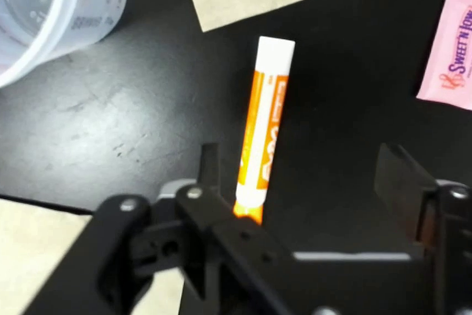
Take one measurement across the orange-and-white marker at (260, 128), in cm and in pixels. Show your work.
True size ≈ 1.8 cm
Endpoints: (245, 126), (278, 132)
Size in pixels = √((278 − 245)² + (132 − 126)²) = 34 px
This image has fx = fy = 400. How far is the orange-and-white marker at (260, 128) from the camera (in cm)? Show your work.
Depth = focal length × true size / size in pixels = 400 × 1.8 / 34 = 21.2 cm
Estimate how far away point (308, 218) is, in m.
0.241
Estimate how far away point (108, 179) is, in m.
0.237
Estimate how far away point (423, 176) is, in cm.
13.4
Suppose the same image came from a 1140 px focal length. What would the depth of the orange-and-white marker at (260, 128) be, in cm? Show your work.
Depth = focal length × true size / size in pixels = 1140 × 1.8 / 34 = 60.4 cm
